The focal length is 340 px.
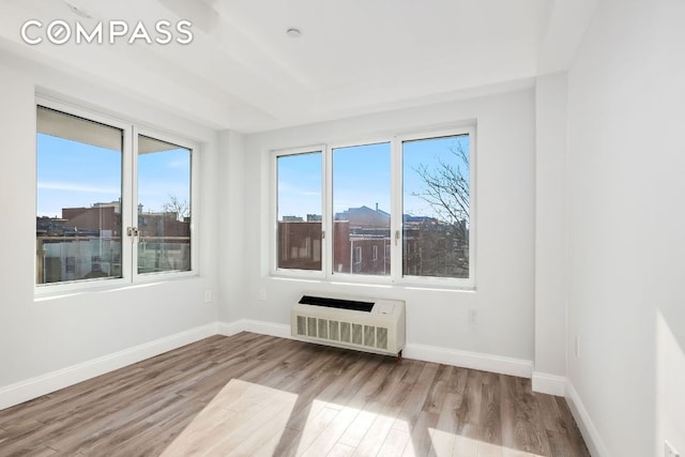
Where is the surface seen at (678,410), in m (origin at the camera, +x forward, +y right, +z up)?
(1.08, 1.06, -0.58)

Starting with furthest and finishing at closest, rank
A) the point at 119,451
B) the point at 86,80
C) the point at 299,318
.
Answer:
the point at 299,318 > the point at 86,80 > the point at 119,451

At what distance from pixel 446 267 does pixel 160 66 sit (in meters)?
3.12

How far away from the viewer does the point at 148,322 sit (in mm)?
3299

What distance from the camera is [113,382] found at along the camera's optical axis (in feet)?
9.03

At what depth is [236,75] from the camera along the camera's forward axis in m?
2.75

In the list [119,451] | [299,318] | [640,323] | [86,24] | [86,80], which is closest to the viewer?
[640,323]

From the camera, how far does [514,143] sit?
2904 mm

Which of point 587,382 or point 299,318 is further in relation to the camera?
point 299,318

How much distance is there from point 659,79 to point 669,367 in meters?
0.99

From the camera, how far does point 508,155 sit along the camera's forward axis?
9.59 feet

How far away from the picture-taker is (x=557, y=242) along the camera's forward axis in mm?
2596

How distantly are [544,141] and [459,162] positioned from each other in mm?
786

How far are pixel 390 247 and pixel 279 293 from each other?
4.61 feet

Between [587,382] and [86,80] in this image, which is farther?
[86,80]

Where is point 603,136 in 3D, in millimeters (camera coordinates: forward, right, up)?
(1775, 1350, 477)

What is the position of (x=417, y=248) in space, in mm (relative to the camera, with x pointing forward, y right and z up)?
(3443, 758, -204)

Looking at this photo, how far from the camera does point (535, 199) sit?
8.96 feet

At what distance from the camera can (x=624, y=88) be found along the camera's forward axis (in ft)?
4.94

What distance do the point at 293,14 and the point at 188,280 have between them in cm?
282

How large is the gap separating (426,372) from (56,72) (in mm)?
3789

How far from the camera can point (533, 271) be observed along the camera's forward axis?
2.83m

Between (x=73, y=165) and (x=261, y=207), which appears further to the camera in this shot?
(x=261, y=207)
